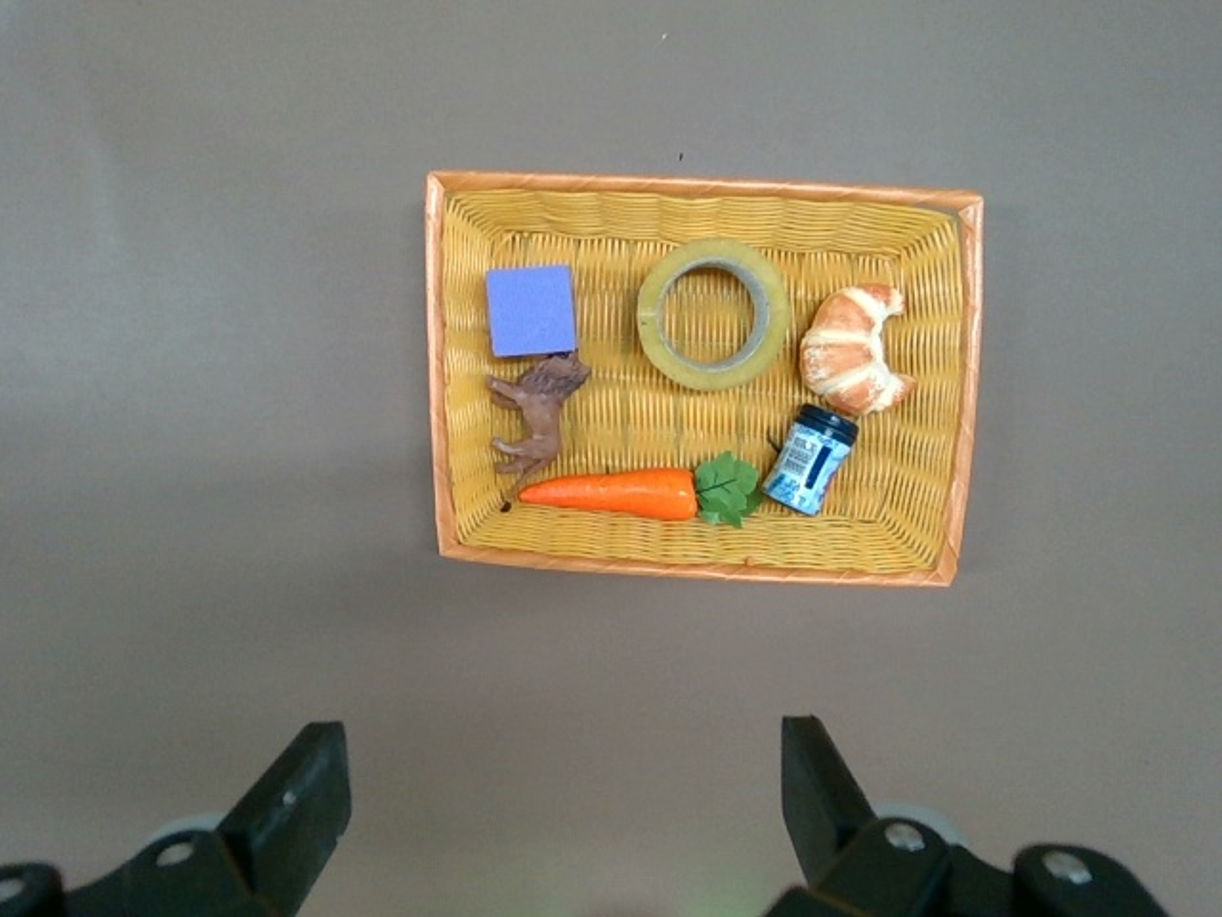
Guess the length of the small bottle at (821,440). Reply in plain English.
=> The maximum extent of the small bottle at (821,440) is roughly 77 millimetres.
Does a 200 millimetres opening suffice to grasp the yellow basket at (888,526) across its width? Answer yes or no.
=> No
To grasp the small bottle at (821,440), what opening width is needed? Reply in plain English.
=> The width of the small bottle at (821,440) is 42 millimetres.
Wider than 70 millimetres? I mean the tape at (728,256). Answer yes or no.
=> Yes
